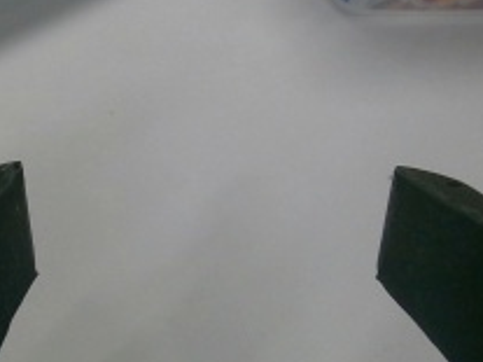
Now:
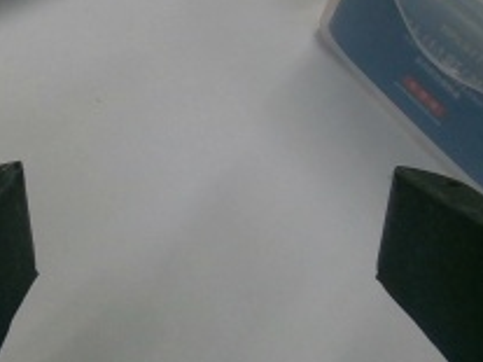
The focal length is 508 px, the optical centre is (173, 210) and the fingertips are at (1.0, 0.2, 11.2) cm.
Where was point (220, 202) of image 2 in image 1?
[225, 208]
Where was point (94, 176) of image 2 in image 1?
[104, 184]
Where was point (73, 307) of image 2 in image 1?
[81, 312]
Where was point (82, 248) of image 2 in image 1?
[91, 254]
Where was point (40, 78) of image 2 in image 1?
[58, 94]
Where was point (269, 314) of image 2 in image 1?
[274, 316]
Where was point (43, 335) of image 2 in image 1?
[53, 341]
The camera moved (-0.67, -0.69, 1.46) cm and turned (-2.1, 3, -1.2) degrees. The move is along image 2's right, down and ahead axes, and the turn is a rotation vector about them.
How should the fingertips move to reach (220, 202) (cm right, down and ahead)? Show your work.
Match in image 1: (225, 208)
Lens distortion: small
Corrected for the turn = (225, 208) rotated by (2.1, -3, 1.2) degrees = (198, 190)
Shift in x = 198 - 220 = -22 px
Pixels from centre = 198 - 173 = 25 px
Depth = (focal length * move right - pixels from centre * move ahead) / shift = (508 * (-0.67) - 25 * 1.46) / (-22) = (-340.36 - 36.5) / (-22) = -376.86 / (-22) = 17.1 cm
Right of the camera = (x - centre x) * depth / focal length = (220 - 173) * 17.1 / 508 = 1.6 cm
Down from the camera = (y - centre y) * depth / focal length = (202 - 210) * 17.1 / 508 = -0.3 cm
From the fingertips = (right, down, depth) - fingertips = (1.6, -0.3, 17.1) - (1.0, 0.2, 11.2) = (0.6, -0.5, 5.9) cm
Between the fingers? no
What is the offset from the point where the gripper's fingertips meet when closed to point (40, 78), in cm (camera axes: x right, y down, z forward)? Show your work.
Match in image 1: (58, 94)
Lens distortion: small
Corrected for the turn = (58, 94) rotated by (2.1, -3, 1.2) degrees = (31, 70)
Shift in x = 31 - 40 = -9 px, too small to triangulate
Depth by eye ≈ 18.8 cm
Right of the camera = (x - centre x) * depth / focal length = (40 - 173) * 18.8 / 508 = -4.9 cm
Down from the camera = (y - centre y) * depth / focal length = (78 - 210) * 18.8 / 508 = -4.9 cm
From the fingertips = (right, down, depth) - fingertips = (-4.9, -4.9, 18.8) - (1.0, 0.2, 11.2) = (-5.9, -5.1, 7.6) cm
Between the fingers? no
